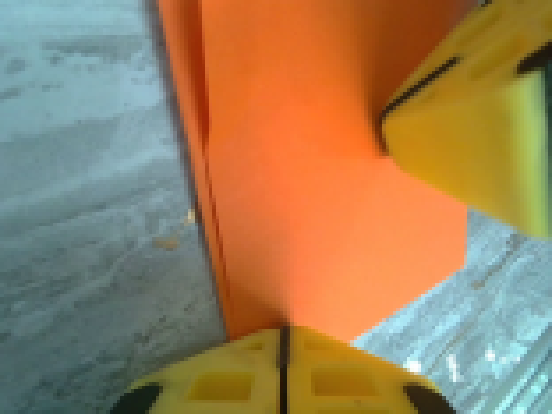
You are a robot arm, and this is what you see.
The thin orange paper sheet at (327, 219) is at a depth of 9.2 cm.
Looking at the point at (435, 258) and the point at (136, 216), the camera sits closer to the point at (136, 216).
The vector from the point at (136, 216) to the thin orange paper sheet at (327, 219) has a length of 4.6 cm.
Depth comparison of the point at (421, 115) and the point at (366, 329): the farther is the point at (366, 329).
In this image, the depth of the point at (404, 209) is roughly 10.8 cm.
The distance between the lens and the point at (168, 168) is 6.7 cm.
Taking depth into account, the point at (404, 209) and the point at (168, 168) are 7.1 cm apart.
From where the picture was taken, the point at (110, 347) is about 6.9 cm away.
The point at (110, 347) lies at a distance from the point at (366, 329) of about 7.4 cm.
